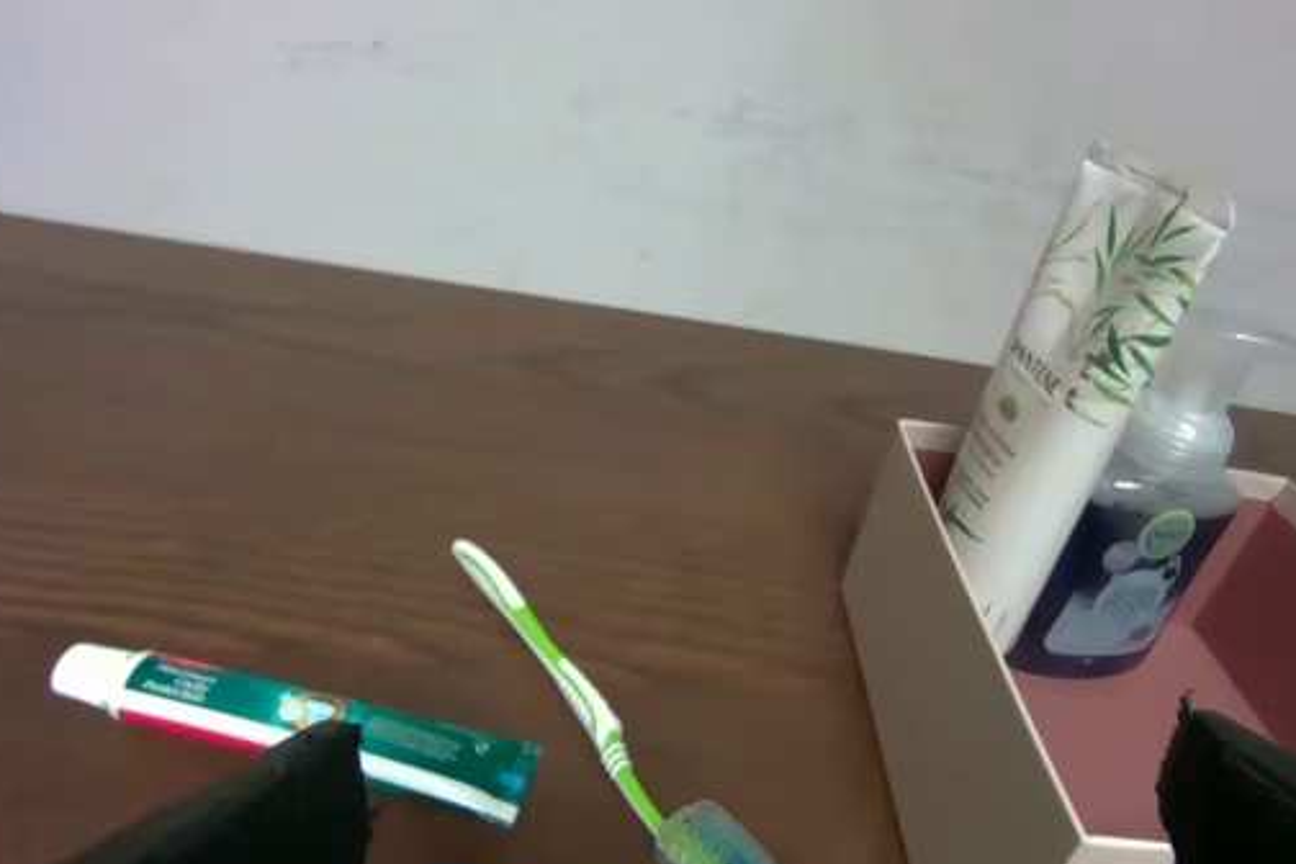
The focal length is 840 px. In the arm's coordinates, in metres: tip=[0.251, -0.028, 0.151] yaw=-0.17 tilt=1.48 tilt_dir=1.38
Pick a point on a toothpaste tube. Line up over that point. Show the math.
Toothpaste tube: pixel (163, 693)
Going straight down, the gripper lands: below the picture
Gap right in the picture ≈ -0.146 m
Gap up in the picture ≈ 0.113 m
Picture right, in the arm's axes = (cos(yaw), sin(yaw)) = (cos(-0.17), sin(-0.17)) = (0.986, -0.169)
Picture up, in the arm's axes = (-sin(yaw), cos(yaw)) = (0.169, 0.986)
Move = gap right × picture right + gap up × picture up = -0.146 × (0.986, -0.169) + 0.113 × (0.169, 0.986) = (-0.125, 0.136) m
New position = tip + move = (0.251, -0.028) + (-0.125, 0.136) = (0.126, 0.108) m
Length of the move = √((-0.125)² + 0.136²) = 0.185 m
Lined up before the move (within 0.02 m)? 0.185 ≥ 0.02, so no
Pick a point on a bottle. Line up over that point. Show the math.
Bottle: pixel (1163, 505)
Going straight down, the gripper lands: below the picture
Gap right in the picture ≈ 0.178 m
Gap up in the picture ≈ 0.200 m
Picture right, in the arm's axes = (cos(yaw), sin(yaw)) = (cos(-0.17), sin(-0.17)) = (0.986, -0.169)
Picture up, in the arm's axes = (-sin(yaw), cos(yaw)) = (0.169, 0.986)
Move = gap right × picture right + gap up × picture up = 0.178 × (0.986, -0.169) + 0.200 × (0.169, 0.986) = (0.209, 0.167) m
New position = tip + move = (0.251, -0.028) + (0.209, 0.167) = (0.460, 0.139) m
Length of the move = √(0.209² + 0.167²) = 0.268 m
Lined up before the move (within 0.02 m)? 0.268 ≥ 0.02, so no
